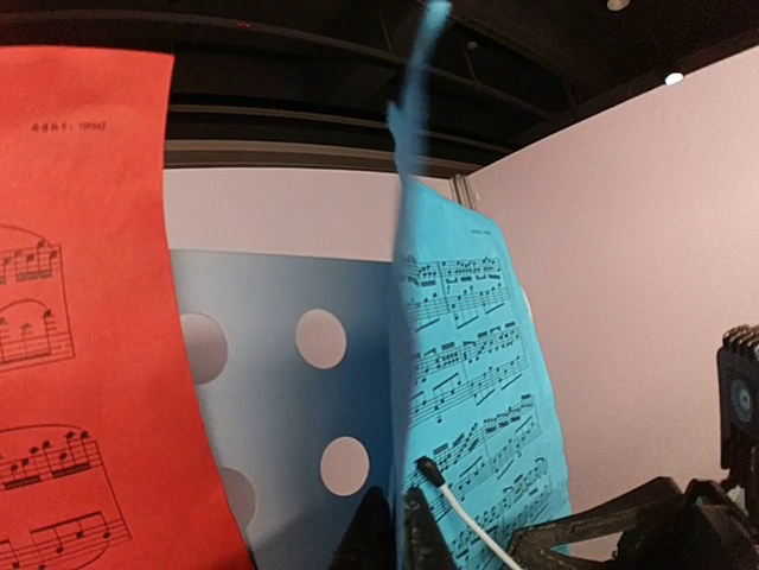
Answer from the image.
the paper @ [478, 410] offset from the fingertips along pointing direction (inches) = 3
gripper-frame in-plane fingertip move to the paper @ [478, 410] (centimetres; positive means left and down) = [-4, 3]
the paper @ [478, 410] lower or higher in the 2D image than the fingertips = higher
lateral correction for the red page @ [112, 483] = left
